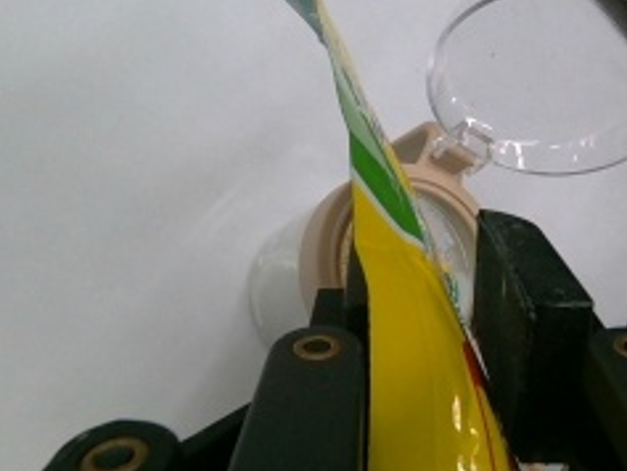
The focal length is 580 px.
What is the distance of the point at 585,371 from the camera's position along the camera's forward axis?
0.236 ft

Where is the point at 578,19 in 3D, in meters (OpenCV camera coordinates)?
(0.080, -0.066, 0.167)

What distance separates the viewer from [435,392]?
0.078 metres

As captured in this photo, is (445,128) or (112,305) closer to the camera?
(445,128)

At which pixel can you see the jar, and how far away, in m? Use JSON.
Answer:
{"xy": [329, 242], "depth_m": 0.198}

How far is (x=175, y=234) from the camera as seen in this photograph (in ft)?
0.888

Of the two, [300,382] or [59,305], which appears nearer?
[300,382]

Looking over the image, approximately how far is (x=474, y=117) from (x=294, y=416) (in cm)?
16.6

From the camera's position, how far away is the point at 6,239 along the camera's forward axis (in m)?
0.247

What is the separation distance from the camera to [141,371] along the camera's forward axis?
254 millimetres

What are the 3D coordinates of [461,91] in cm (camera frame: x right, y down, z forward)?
(5.1, -5.0, 19.5)

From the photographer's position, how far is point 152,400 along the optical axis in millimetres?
253

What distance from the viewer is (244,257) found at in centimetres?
27.9

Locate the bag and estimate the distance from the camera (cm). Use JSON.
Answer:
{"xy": [419, 385], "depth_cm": 7.9}

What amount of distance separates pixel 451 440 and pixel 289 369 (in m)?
0.023

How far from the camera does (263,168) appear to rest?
293mm

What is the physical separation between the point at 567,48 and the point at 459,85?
3.7cm

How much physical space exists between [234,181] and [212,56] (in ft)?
0.210

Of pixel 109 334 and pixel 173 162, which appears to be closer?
pixel 109 334
